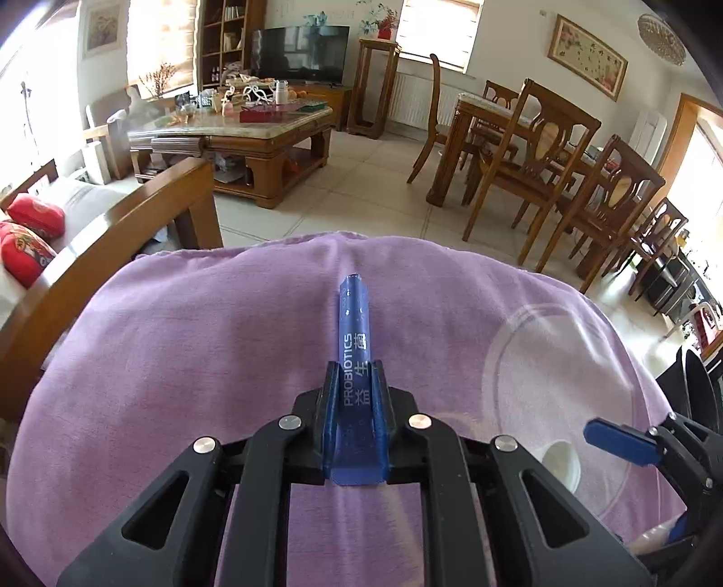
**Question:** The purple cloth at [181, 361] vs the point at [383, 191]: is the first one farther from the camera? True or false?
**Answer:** False

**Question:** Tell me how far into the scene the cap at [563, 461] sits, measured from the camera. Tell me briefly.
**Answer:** 4.2 inches, roughly.

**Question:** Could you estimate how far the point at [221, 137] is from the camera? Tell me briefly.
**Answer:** About 44.4 inches.

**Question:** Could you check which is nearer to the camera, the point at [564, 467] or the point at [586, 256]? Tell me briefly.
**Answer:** The point at [564, 467], it seems.

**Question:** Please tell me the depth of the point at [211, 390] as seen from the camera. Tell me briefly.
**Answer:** Maybe 4.4 inches.

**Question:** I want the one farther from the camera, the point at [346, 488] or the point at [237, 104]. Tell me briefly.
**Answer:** The point at [237, 104] is the farther one.

